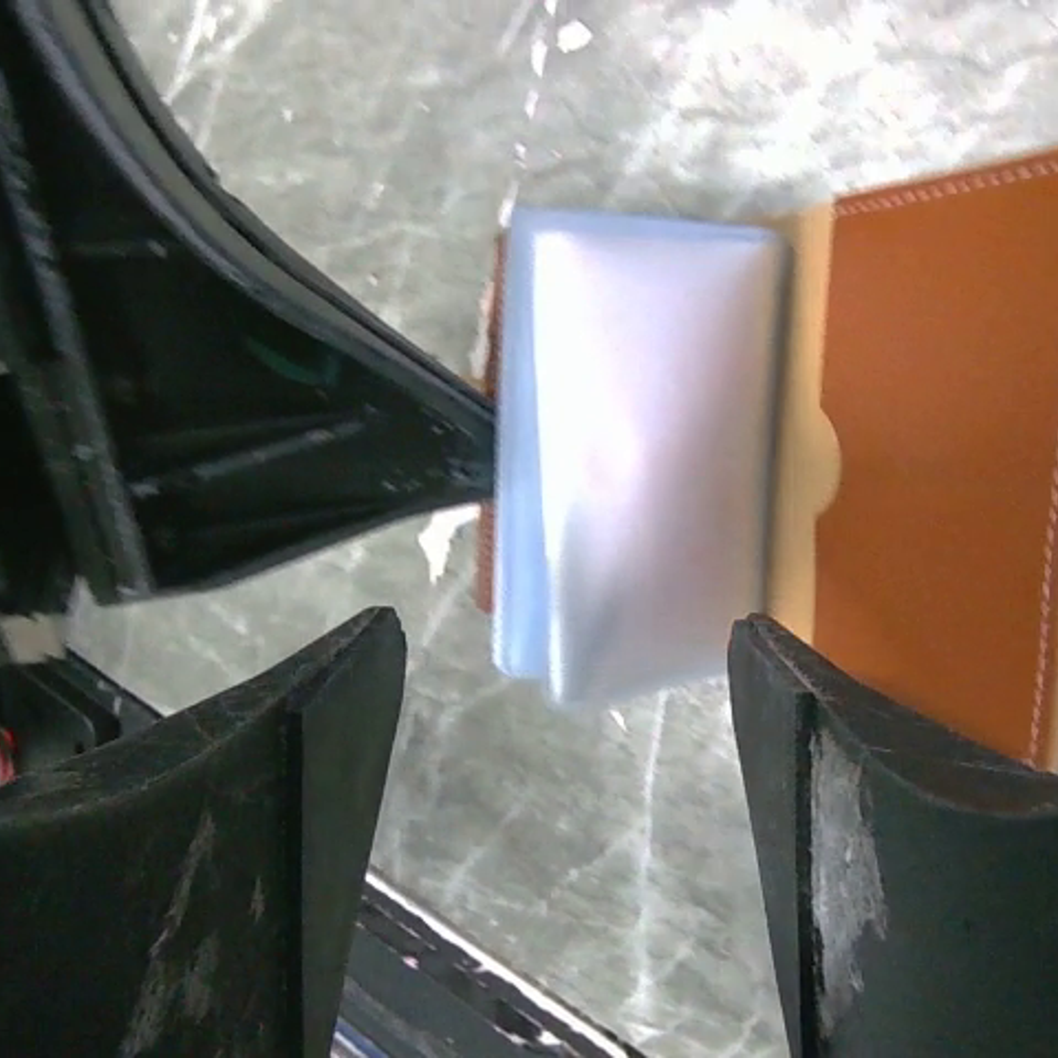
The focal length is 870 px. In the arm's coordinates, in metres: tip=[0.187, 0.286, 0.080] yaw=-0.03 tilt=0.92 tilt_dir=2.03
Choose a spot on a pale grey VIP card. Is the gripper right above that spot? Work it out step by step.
Pale grey VIP card: at (642, 320)
Spot straight below the gripper: (650, 597)
Error right in the picture: about -0.003 m
Error up in the picture: about 0.054 m
Picture right, in the arm's axes = (cos(yaw), sin(yaw)) = (cos(-0.03), sin(-0.03)) = (1.000, -0.030)
Picture up, in the arm's axes = (-sin(yaw), cos(yaw)) = (0.030, 1.000)
Move = error right * picture right + error up * picture up = -0.003 * (1.000, -0.030) + 0.054 * (0.030, 1.000) = (-0.001, 0.054) m
Target = tip + move = (0.187, 0.286) + (-0.001, 0.054) = (0.186, 0.340) m
Length of the move = sqrt((-0.001)^2 + 0.054^2) = 0.054 m
Lined up (within 0.02 m)? 0.054 >= 0.02, so no
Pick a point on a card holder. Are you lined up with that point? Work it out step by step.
Card holder: at (926, 435)
Spot straight below the gripper: (650, 597)
Error right in the picture: about 0.048 m
Error up in the picture: about 0.032 m
Picture right, in the arm's axes = (cos(yaw), sin(yaw)) = (cos(-0.03), sin(-0.03)) = (1.000, -0.030)
Picture up, in the arm's axes = (-sin(yaw), cos(yaw)) = (0.030, 1.000)
Move = error right * picture right + error up * picture up = 0.048 * (1.000, -0.030) + 0.032 * (0.030, 1.000) = (0.049, 0.031) m
Target = tip + move = (0.187, 0.286) + (0.049, 0.031) = (0.236, 0.317) m
Length of the move = sqrt(0.049^2 + 0.031^2) = 0.058 m
Lined up (within 0.02 m)? 0.058 >= 0.02, so no
